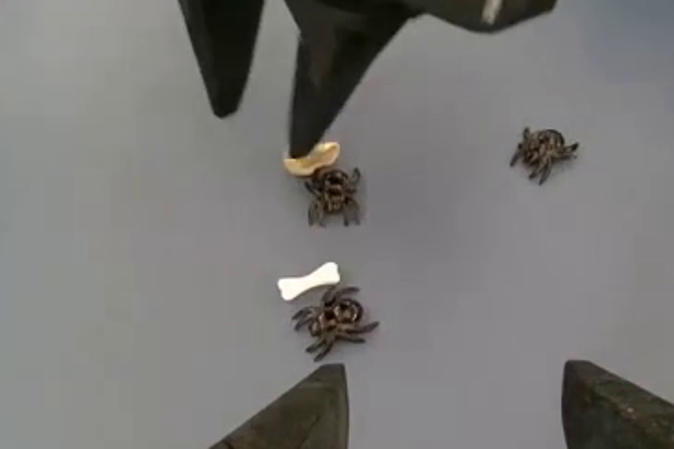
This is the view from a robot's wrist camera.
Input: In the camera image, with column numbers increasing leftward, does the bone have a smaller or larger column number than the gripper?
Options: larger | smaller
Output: larger
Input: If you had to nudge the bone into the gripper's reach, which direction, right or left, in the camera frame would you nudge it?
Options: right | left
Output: right
